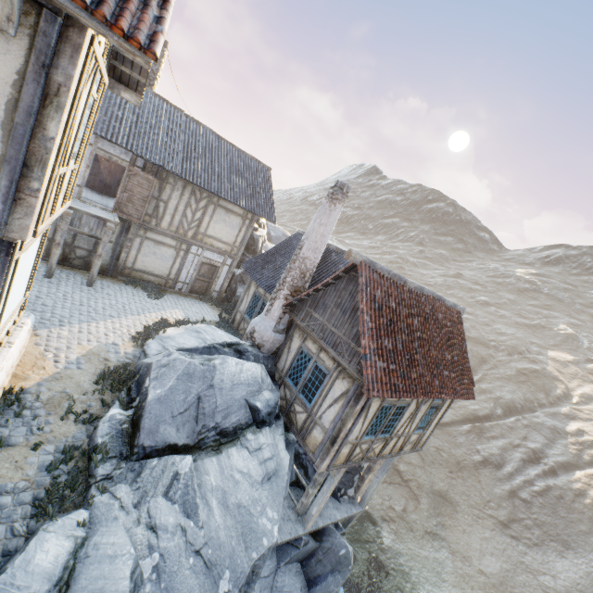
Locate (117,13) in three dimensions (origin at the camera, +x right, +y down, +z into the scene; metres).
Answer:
(-2.18, -3.43, 3.60)

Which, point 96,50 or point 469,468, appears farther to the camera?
point 469,468

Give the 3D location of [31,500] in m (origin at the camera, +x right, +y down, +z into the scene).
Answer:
(-4.40, 3.40, 4.93)

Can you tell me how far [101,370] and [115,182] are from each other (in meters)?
13.8

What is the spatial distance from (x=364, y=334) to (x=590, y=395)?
4734 cm

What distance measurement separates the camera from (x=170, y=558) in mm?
4828

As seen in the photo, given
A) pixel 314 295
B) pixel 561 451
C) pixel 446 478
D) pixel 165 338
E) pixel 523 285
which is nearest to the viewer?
pixel 314 295

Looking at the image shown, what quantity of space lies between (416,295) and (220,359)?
722cm

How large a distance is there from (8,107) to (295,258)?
8.08 metres

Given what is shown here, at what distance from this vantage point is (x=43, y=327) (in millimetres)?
8953

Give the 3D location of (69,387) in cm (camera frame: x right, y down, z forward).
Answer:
(-563, 227, 738)

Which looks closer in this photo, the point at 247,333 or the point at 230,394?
the point at 230,394

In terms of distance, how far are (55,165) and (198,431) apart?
6.17m

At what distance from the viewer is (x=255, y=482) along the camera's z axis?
715cm

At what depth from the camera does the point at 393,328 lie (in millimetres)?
9234

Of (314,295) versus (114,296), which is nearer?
(314,295)

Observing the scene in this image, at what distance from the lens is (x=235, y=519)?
6.03m

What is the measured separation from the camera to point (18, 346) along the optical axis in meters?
6.64

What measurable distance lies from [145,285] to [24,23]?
12.6 metres

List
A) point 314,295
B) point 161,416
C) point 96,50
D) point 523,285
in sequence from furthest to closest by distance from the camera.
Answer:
point 523,285 → point 314,295 → point 161,416 → point 96,50

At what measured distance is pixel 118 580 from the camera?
13.9 ft

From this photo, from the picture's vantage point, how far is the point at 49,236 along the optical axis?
12680 millimetres

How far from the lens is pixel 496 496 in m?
23.9
